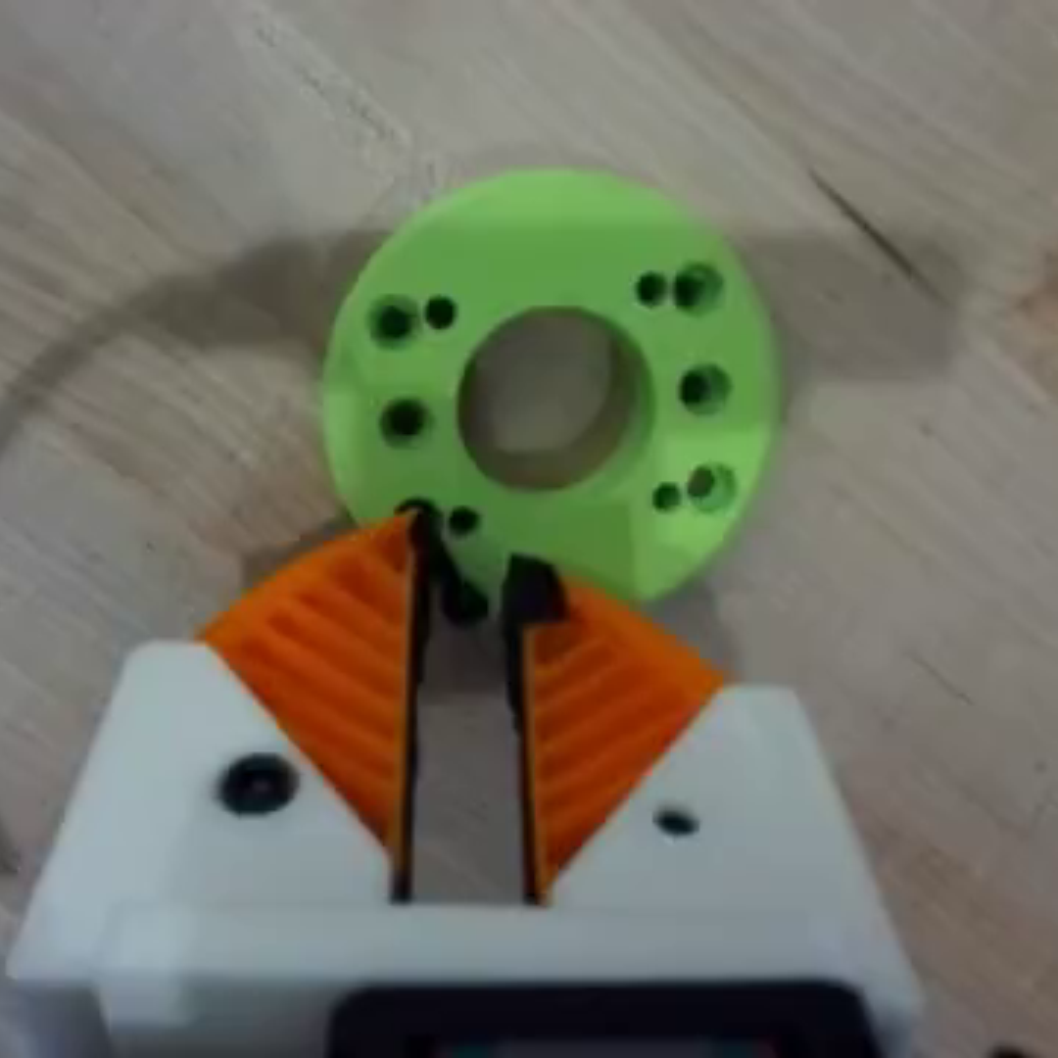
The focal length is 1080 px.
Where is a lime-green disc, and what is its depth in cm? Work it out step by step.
Location: (548, 236)
Endpoints: (324, 384), (780, 384)
Span in pixels = 780 − 324 = 456 px
Real span ≈ 9.0 cm
Distance from the camera = focal length × real span ÷ span in pixels = 1080 × 9.0 ÷ 456 = 21.3 cm
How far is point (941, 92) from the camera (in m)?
0.217
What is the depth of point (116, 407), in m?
0.216
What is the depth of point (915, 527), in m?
0.232
